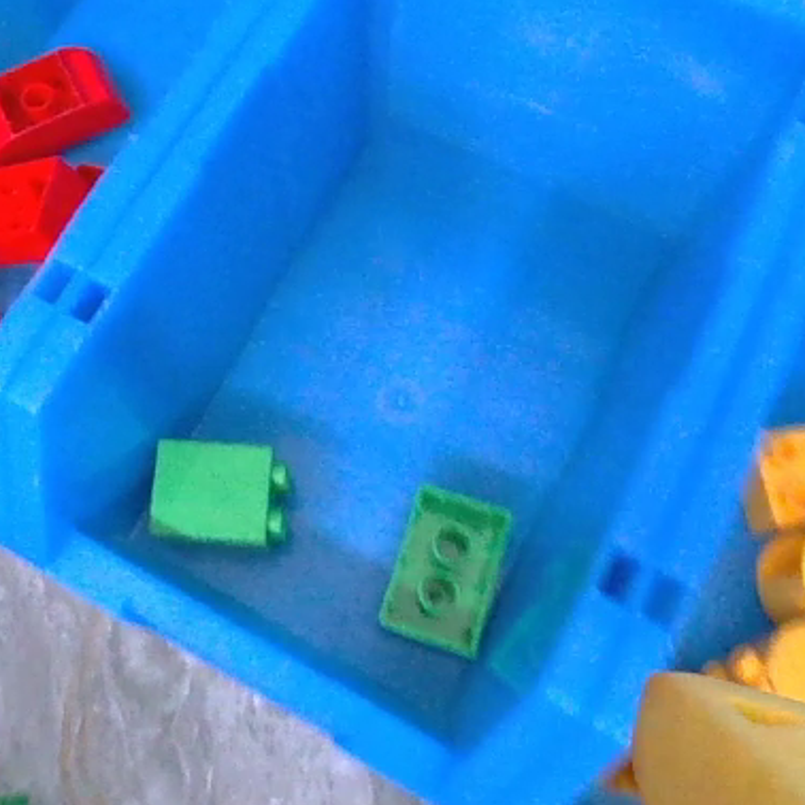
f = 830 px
If the green lego near <444, 584> were picked up and set down at the orange-yellow brick near <803, 480>, it would have traveled across the image to the right.
Horizontal direction the blue tray near <501, 201> must be moved in the image to align with the gripper: left.
The vertical direction in the picture that takes the blue tray near <501, 201> to the green lego near <444, 584> is down.
Vertical direction in the photo, the orange-yellow brick near <803, 480> to the blue tray near <501, 201>: up.
